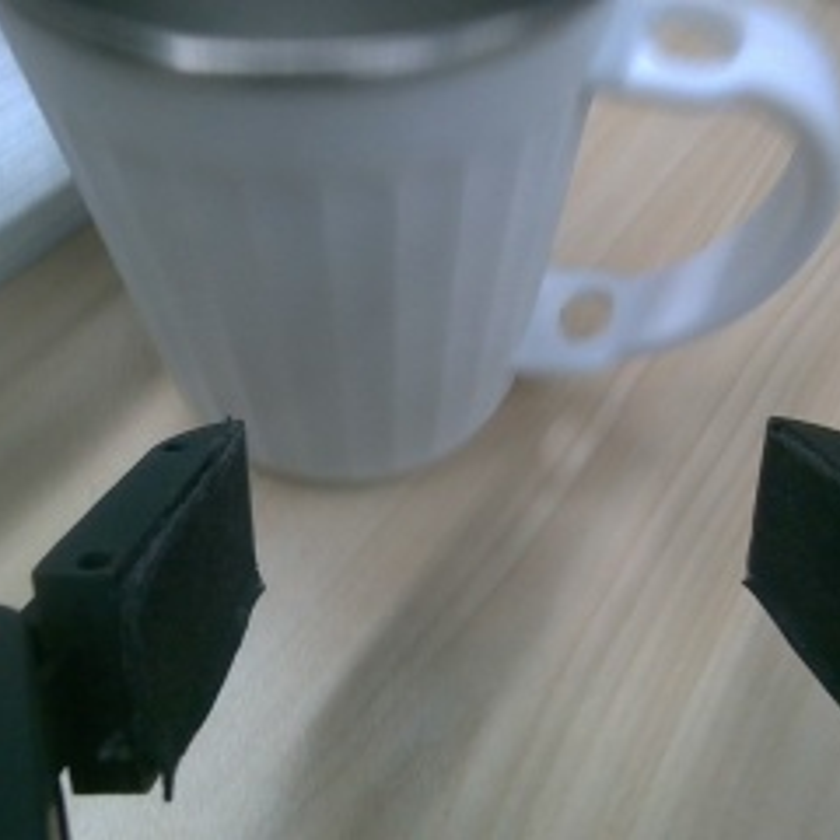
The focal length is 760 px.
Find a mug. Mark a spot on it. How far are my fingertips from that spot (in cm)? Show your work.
Where the fingertips would meet: at (492, 470), depth: about 11.4 cm
Mug: at (320, 148), depth: about 8.8 cm
Ahead = object depth - fingertip depth = 8.8 - 11.4 = -2.6 cm
Right of the fingertips: about -2.2 cm
Down from the fingertips: about -3.9 cm
Distance = sqrt(ahead^2 + right^2 + down^2) = sqrt((-2.6)^2 + (-2.2)^2 + (-3.9)^2) = 5.2 cm
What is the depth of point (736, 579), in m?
0.159
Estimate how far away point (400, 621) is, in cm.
15.1
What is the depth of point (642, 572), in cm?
15.9
